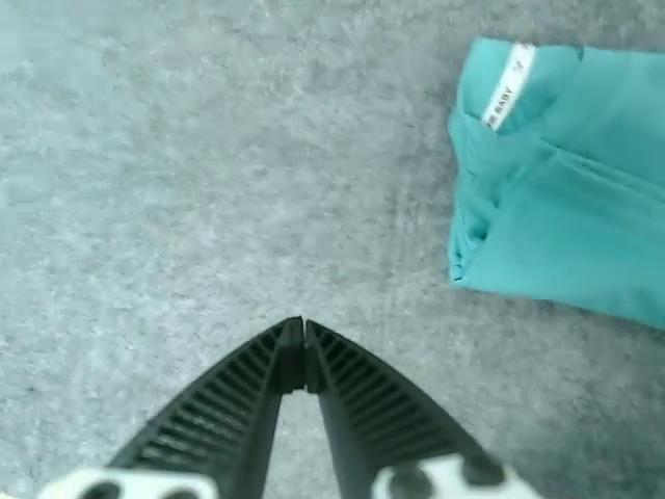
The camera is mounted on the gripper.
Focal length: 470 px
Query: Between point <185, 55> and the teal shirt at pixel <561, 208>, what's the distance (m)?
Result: 0.228
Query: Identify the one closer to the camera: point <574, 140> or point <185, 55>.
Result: point <574, 140>
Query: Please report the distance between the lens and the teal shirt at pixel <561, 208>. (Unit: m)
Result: 0.230
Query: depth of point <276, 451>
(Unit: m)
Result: 0.283
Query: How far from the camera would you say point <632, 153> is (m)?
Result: 0.223
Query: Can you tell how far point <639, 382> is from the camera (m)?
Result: 0.245
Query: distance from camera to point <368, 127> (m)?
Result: 0.264
